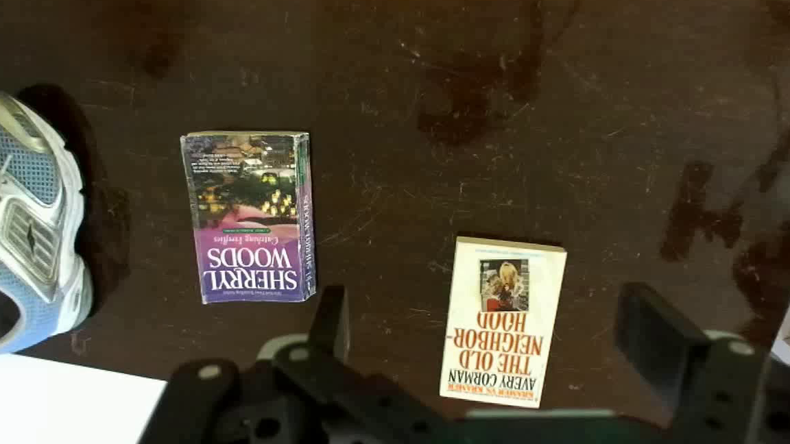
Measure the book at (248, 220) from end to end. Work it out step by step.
Real size ≈ 17.2 cm
Endpoints: (244, 131), (252, 300)
Size in pixels = √((252 − 244)² + (300 − 131)²) = 169 px
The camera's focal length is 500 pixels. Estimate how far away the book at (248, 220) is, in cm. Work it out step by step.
Depth = focal length × real size ÷ size in pixels = 500 × 17.2 ÷ 169 = 50.9 cm
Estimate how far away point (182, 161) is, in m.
0.520
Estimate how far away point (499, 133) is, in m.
0.473
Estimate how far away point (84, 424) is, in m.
0.662
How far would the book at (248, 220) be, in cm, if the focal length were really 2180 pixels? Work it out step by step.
Depth = focal length × real size ÷ size in pixels = 2180 × 17.2 ÷ 169 = 221.9 cm
